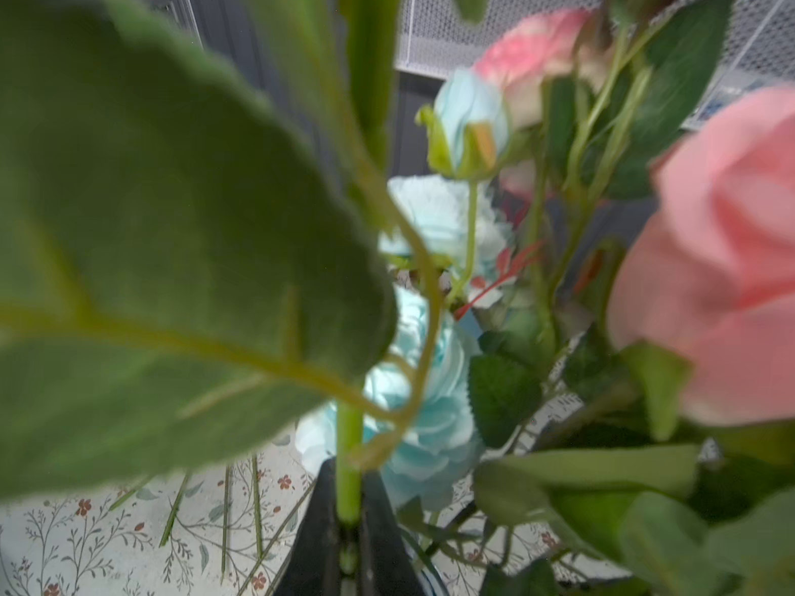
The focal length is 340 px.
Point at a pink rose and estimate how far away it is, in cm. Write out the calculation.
Location: (734, 285)
Opposite edges: (730, 106), (730, 424)
Apparent span = 424 − 106 = 318 px
True span ≈ 6.2 cm
Distance = focal length × true span ÷ apparent span = 340 × 6.2 ÷ 318 = 6.6 cm
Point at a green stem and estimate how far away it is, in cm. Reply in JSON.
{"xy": [457, 291], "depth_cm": 14.4}
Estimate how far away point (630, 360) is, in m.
0.080
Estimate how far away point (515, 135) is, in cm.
11.5
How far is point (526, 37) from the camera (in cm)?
11.7
